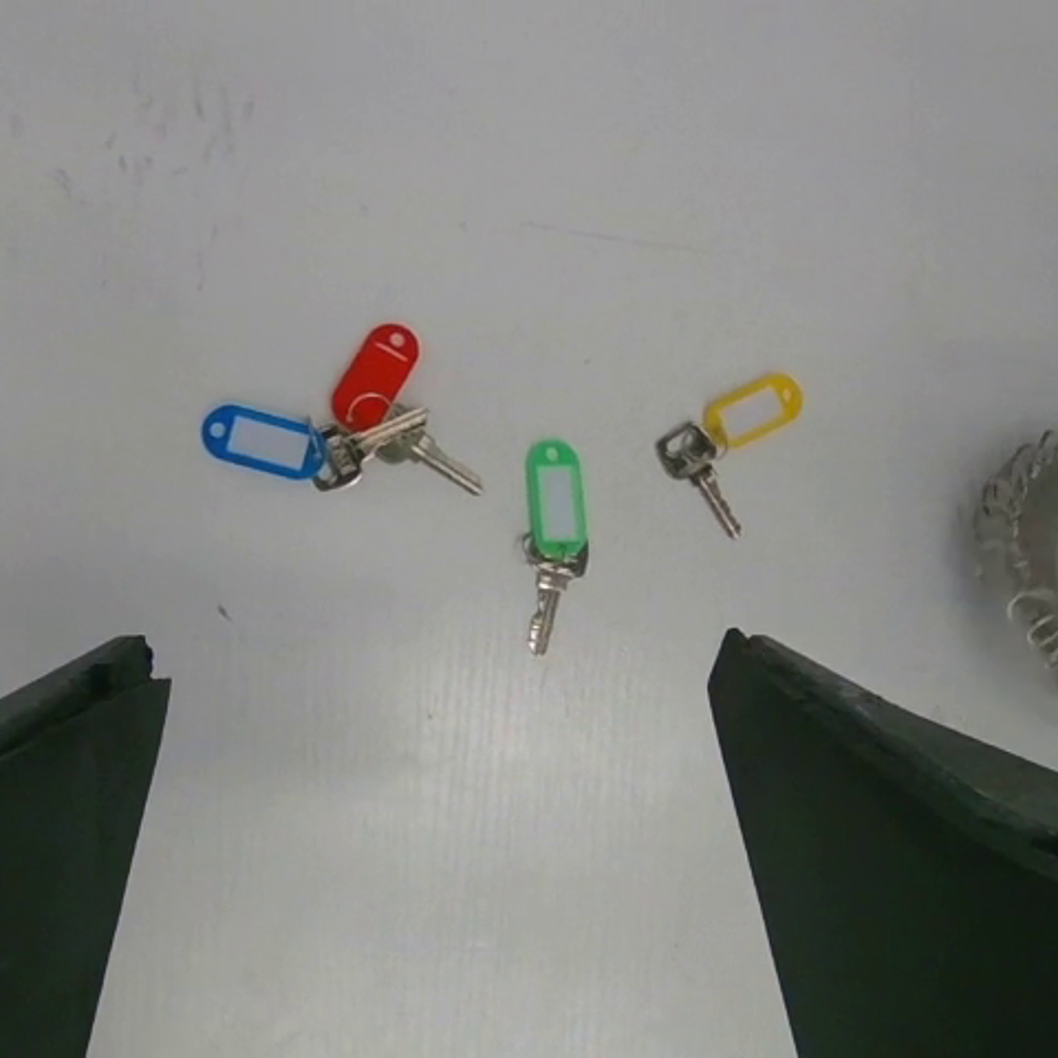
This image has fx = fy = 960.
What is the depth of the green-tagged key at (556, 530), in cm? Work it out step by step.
Real size ≈ 7.0 cm
Edge pixels: (556, 439), (556, 609)
Size in pixels = 609 - 439 = 170 px
Distance from the camera = focal length · real size / size in pixels = 960 · 7.0 / 170 = 39.5 cm
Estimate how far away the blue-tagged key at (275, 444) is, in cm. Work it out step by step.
Real size ≈ 4.6 cm
Edge pixels: (204, 427), (321, 456)
Size in pixels = √((321 - 204)² + (456 - 427)²) = 121 px
Distance from the camera = focal length · real size / size in pixels = 960 · 4.6 / 121 = 36.5 cm
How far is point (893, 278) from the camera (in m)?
0.441
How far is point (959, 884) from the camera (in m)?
0.082
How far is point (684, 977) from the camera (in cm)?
38.0
